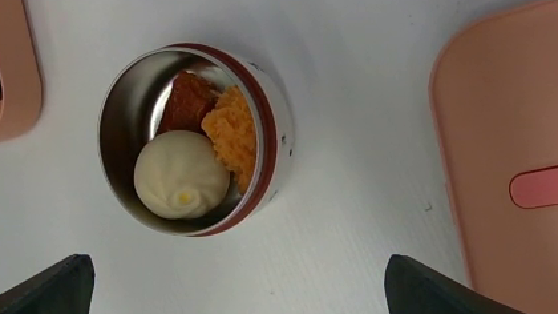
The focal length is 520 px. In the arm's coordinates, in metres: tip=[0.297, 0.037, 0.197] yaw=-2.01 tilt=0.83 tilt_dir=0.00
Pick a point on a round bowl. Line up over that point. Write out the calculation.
Round bowl: pixel (138, 93)
Where the gripper would land: (370, 191)
Gap right in the picture ≈ -0.137 m
Gap up in the picture ≈ 0.061 m
Picture right, in the arm's axes = (cos(yaw), sin(yaw)) = (cos(-2.01), sin(-2.01)) = (-0.425, -0.905)
Picture up, in the arm's axes = (-sin(yaw), cos(yaw)) = (0.905, -0.425)
Move = gap right * picture right + gap up * picture up = -0.137 * (-0.425, -0.905) + 0.061 * (0.905, -0.425) = (0.113, 0.098) m
Target = tip + move = (0.297, 0.037) + (0.113, 0.098) = (0.410, 0.135) m
Length of the move = sqrt(0.113^2 + 0.098^2) = 0.150 m
Lined up to begin with (within 0.02 m)? 0.150 >= 0.02, so no
